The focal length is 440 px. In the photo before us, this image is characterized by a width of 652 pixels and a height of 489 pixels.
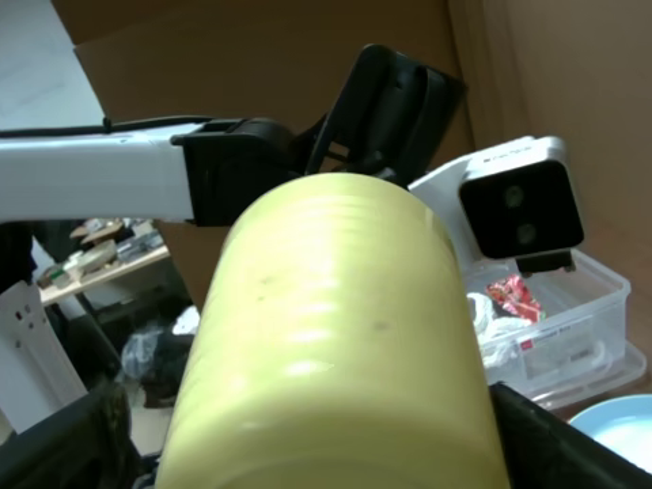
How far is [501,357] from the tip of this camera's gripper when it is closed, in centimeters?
42.7

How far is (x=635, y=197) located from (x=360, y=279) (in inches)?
29.18

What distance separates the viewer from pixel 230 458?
62 millimetres

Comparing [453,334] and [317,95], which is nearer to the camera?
[453,334]

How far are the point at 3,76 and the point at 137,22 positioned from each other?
8.614 feet

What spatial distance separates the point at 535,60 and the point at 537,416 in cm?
84.7

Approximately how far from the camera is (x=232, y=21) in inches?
26.66

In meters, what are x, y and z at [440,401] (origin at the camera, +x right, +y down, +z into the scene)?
(0.018, 0.025, 0.070)

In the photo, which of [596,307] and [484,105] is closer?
[596,307]

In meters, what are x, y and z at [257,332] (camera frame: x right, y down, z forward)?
(-0.012, 0.015, 0.077)

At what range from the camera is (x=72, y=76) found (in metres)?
2.632

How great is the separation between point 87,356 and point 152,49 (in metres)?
2.380

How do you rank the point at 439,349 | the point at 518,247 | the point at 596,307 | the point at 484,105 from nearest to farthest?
the point at 439,349 < the point at 518,247 < the point at 596,307 < the point at 484,105

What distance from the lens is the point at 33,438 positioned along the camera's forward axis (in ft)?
0.213

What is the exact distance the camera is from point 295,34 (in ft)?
2.343

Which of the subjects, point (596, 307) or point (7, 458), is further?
point (596, 307)

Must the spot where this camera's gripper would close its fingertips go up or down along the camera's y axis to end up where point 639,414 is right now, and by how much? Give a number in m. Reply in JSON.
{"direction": "down", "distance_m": 0.125}

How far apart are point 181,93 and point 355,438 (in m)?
0.721

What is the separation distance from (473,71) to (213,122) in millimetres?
738

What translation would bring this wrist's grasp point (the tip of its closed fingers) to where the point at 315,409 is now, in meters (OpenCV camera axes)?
(0.003, -0.011, -0.031)

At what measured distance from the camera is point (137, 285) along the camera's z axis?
268.2cm

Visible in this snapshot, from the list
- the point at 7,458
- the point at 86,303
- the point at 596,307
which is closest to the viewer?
the point at 7,458

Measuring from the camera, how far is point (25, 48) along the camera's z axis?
8.306 ft

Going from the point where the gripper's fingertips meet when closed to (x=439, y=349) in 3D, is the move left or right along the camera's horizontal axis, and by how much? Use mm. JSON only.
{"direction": "right", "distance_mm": 25}

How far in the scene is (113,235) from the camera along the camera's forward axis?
2.459m

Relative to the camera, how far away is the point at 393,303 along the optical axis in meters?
0.083

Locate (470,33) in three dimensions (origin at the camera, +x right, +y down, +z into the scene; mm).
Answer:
(271, -397, 836)
